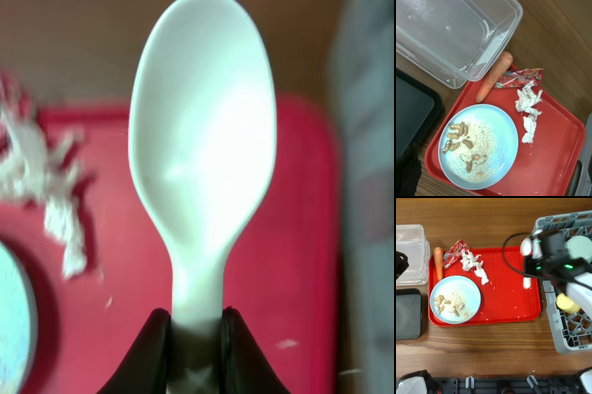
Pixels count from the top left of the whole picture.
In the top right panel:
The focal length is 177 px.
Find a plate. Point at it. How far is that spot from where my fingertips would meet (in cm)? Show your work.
Where the fingertips would meet: pixel (502, 160), depth ≈ 9.5 cm
Plate: pixel (493, 122), depth ≈ 41.4 cm
Forward = object depth - fingertip depth = 41.4 - 9.5 = 31.9 cm
Right of the fingertips ≈ -2.6 cm
Down from the fingertips ≈ 2.3 cm
Total distance = √(forward² + right² + down²) = √(31.9² + (-2.6)² + 2.3²) = 32.1 cm
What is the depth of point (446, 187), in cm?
36.5
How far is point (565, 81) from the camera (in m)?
0.543
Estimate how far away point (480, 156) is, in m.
0.391
